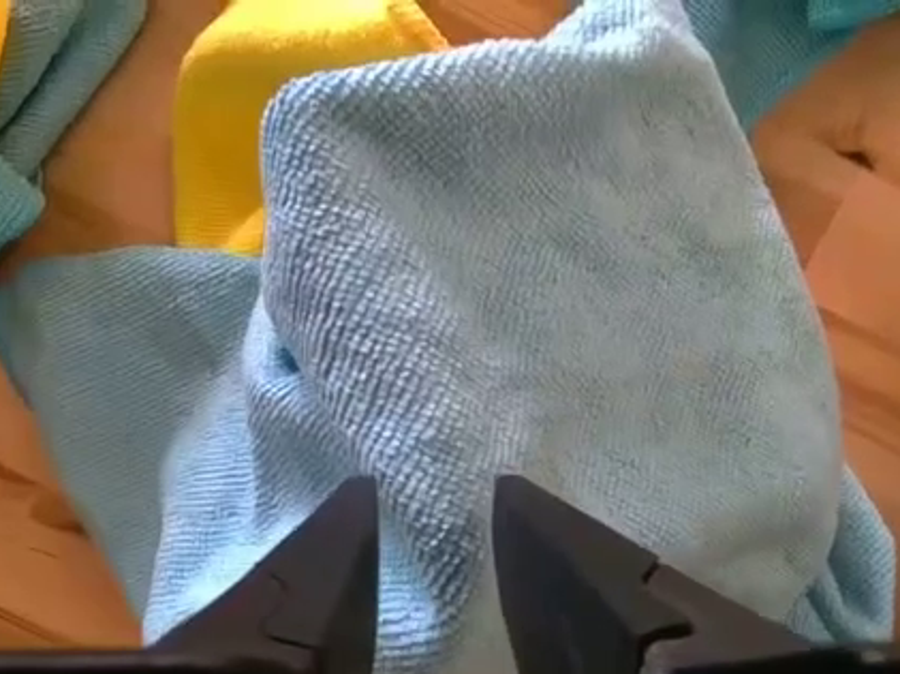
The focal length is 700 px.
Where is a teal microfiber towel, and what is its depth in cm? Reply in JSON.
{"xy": [520, 309], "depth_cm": 13.5}
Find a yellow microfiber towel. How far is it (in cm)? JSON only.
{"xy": [272, 41], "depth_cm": 19.8}
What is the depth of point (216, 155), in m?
0.22
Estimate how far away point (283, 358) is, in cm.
13.9
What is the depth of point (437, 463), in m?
0.11
